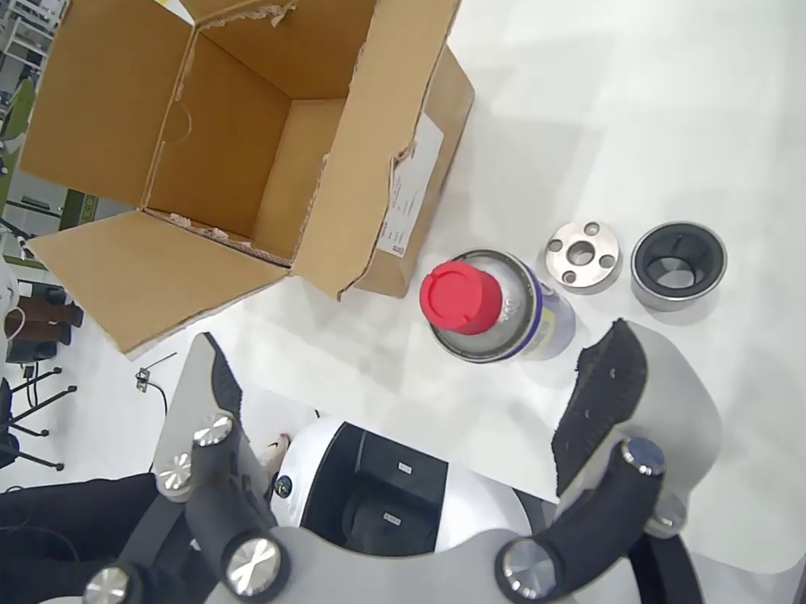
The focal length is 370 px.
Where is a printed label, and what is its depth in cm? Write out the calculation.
Pixel: (412, 173)
Endpoints: (386, 251), (430, 118)
Size in pixels = √((430 − 386)² + (251 − 118)²) = 140 px
Actual size ≈ 13.1 cm
Depth = focal length × actual size / size in pixels = 370 × 13.1 / 140 = 34.6 cm
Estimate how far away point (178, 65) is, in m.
0.42
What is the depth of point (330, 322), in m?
0.47
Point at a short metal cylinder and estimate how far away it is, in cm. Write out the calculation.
Pixel: (581, 252)
Endpoints: (545, 257), (620, 257)
Size in pixels = 620 − 545 = 75 px
Actual size ≈ 5.9 cm
Depth = focal length × actual size / size in pixels = 370 × 5.9 / 75 = 29.1 cm
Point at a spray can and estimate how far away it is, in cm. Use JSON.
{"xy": [486, 307], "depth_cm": 16.6}
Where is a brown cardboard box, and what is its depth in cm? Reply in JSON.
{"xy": [290, 131], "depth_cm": 53.7}
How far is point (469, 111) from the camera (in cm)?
39.4
